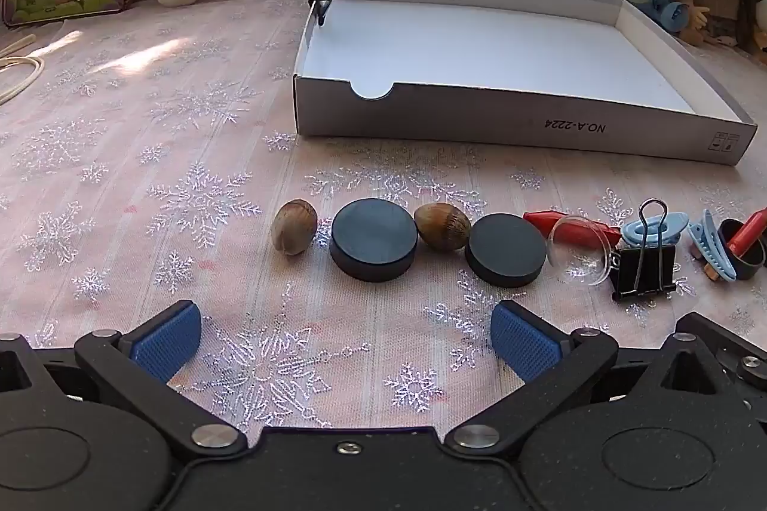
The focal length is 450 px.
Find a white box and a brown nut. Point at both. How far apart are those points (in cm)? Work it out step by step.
White box: pixel (426, 55), depth ~ 29.7 cm
Brown nut: pixel (442, 225), depth ~ 16.7 cm
Difference across the image ~ 11.2 cm
Depth difference = 29.7 - 16.7 = 13.0 cm
Straight-line distance = sqrt(difference across the image**2 + depth difference**2) = sqrt(11.2**2 + 13.0**2) = 17.2 cm
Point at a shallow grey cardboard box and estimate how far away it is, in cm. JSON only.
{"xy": [422, 112], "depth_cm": 21.3}
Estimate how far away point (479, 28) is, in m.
0.338
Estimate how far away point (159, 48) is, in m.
0.315
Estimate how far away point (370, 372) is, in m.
0.139
